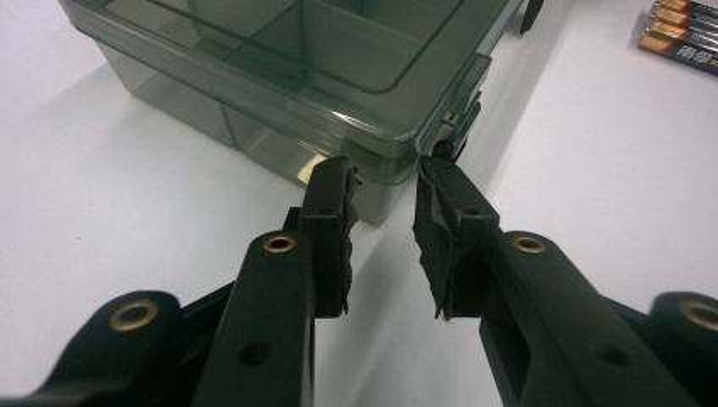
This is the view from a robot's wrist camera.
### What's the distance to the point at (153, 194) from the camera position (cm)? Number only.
13

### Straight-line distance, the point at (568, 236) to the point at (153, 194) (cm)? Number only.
15

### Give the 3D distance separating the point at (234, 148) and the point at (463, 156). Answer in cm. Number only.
9

